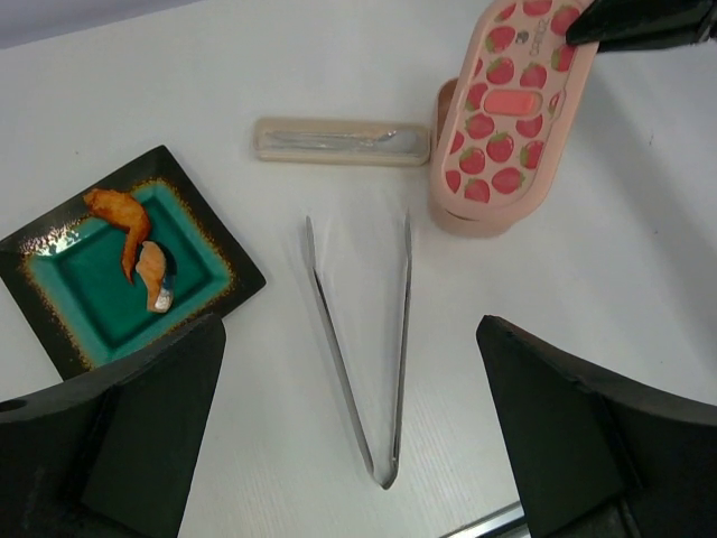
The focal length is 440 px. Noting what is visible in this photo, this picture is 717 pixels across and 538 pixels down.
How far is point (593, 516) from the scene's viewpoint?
82mm

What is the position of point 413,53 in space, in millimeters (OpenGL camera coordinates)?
(70, 288, -570)

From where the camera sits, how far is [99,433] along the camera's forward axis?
0.08m

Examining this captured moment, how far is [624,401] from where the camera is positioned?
77mm

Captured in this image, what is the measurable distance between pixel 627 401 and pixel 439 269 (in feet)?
1.31

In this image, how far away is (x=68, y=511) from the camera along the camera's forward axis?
7.2 centimetres

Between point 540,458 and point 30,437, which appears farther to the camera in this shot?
point 540,458

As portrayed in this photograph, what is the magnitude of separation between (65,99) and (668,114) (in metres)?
0.76

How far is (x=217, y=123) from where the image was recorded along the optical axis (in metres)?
0.53

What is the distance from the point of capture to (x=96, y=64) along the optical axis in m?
0.55

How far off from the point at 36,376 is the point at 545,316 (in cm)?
51.6

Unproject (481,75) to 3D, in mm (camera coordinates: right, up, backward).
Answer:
(99, 161, -354)

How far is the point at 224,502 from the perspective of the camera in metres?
0.39

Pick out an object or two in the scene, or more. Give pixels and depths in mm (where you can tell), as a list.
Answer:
- tray (223,281): 444 mm
- lunch box (448,219)

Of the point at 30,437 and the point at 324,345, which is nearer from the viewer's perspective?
the point at 30,437

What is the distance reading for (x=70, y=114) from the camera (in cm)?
52.3

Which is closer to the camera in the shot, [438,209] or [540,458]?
[540,458]

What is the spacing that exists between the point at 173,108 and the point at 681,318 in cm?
63.0
